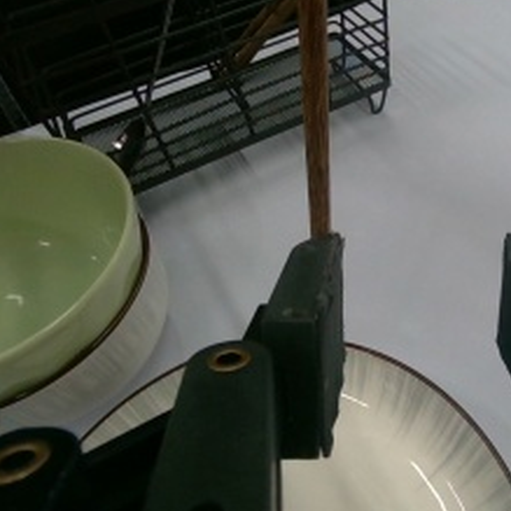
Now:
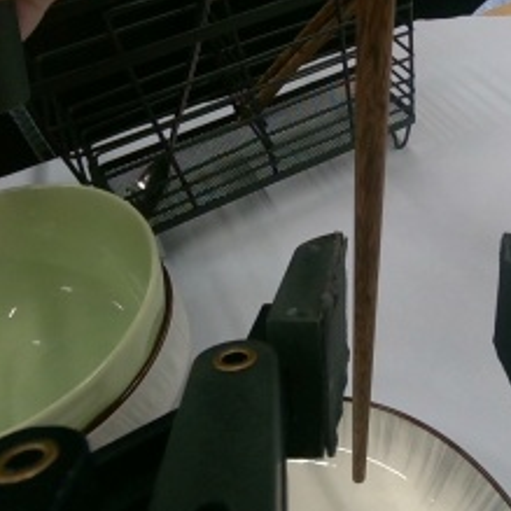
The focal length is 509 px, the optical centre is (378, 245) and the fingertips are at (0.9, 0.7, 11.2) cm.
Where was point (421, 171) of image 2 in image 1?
[397, 135]
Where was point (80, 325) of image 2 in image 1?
[58, 276]
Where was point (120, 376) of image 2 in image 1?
[98, 317]
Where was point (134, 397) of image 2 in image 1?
[112, 339]
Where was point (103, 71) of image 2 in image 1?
[75, 21]
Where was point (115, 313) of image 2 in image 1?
[91, 264]
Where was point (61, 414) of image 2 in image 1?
[39, 347]
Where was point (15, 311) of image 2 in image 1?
out of view
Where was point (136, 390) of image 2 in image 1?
[114, 332]
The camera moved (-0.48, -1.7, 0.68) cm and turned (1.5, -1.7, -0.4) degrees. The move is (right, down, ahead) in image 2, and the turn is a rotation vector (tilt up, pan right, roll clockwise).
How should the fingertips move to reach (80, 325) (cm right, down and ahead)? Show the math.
Same point in image 1: (58, 276)
Lens distortion: small
With the camera's turn undone = (58, 276) rotated by (-1.5, 1.7, 0.4) degrees = (78, 287)
Shift in y = 287 - 325 = -38 px
Pixels from centre = 287 - 245 = 42 px
Depth = (focal length * move down - pixels from centre * move ahead) / shift = (509 * (-1.7) - 42 * 0.68) / (-38) = (-865.3 - 28.56) / (-38) = -893.86 / (-38) = 23.5 cm
Right of the camera = (x - centre x) * depth / focal length = (80 - 378) * 23.5 / 509 = -13.8 cm
Down from the camera = (y - centre y) * depth / focal length = (325 - 245) * 23.5 / 509 = 3.7 cm
Offset = (right, down, depth) - fingertips = (-13.8, 3.7, 23.5) - (0.9, 0.7, 11.2) = (-14.7, 3.0, 12.3) cm
Between the fingers? no
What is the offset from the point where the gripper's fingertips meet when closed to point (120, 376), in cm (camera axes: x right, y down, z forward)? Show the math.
Same point in image 1: (98, 317)
Lens distortion: small
With the camera's turn undone = (98, 317) rotated by (-1.5, 1.7, 0.4) degrees = (116, 328)
Shift in y = 328 - 376 = -48 px
Pixels from centre = 328 - 245 = 83 px
Depth = (focal length * move down - pixels from centre * move ahead) / shift = (509 * (-1.7) - 83 * 0.68) / (-48) = (-865.3 - 56.44) / (-48) = -921.74 / (-48) = 19.2 cm
Right of the camera = (x - centre x) * depth / focal length = (120 - 378) * 19.2 / 509 = -9.7 cm
Down from the camera = (y - centre y) * depth / focal length = (376 - 245) * 19.2 / 509 = 4.9 cm
Offset = (right, down, depth) - fingertips = (-9.7, 4.9, 19.2) - (0.9, 0.7, 11.2) = (-10.6, 4.2, 8.0) cm
Between the fingers? no
